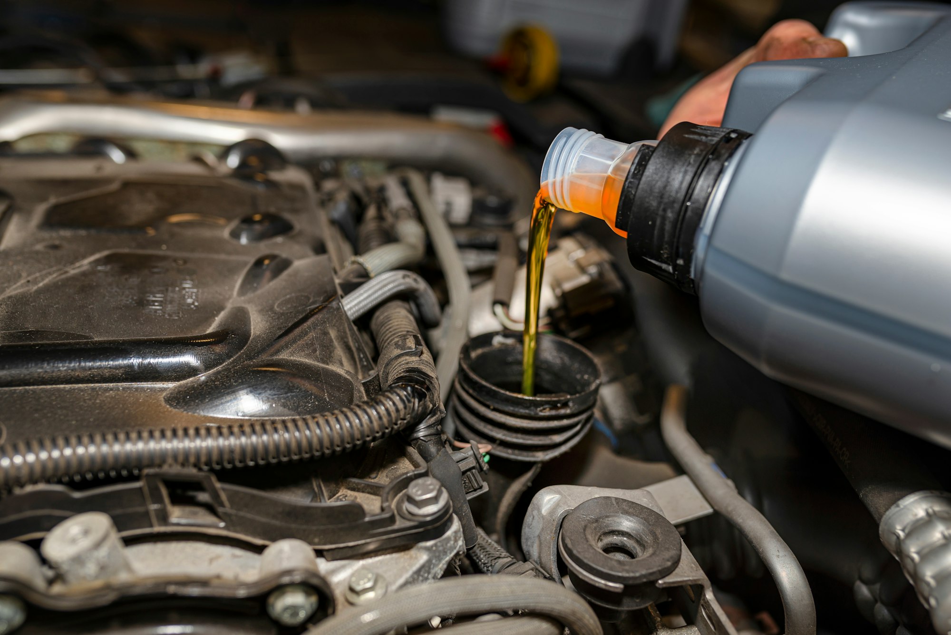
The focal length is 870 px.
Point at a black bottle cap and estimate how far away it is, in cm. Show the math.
Location: (672, 198)
Opposite edges: (645, 270), (701, 125)
Size in the image = √((701 - 645)² + (270 - 125)²) = 155 px
Real size ≈ 5.4 cm
Depth = focal length · real size / size in the image = 870 · 5.4 / 155 = 30.3 cm
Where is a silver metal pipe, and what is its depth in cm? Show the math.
Location: (392, 291)
Opposite edges: (346, 295), (438, 300)
Size in the image = √((438 - 346)² + (300 - 295)²) = 92 px
Real size ≈ 4.1 cm
Depth = focal length · real size / size in the image = 870 · 4.1 / 92 = 38.8 cm
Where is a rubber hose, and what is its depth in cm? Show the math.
Location: (452, 282)
Opposite edges: (418, 172), (443, 402)
Size in the image = √((443 - 418)² + (402 - 172)²) = 231 px
Real size ≈ 12.4 cm
Depth = focal length · real size / size in the image = 870 · 12.4 / 231 = 46.7 cm
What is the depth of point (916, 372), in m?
0.278
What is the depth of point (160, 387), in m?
0.324
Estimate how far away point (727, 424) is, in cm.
42.1
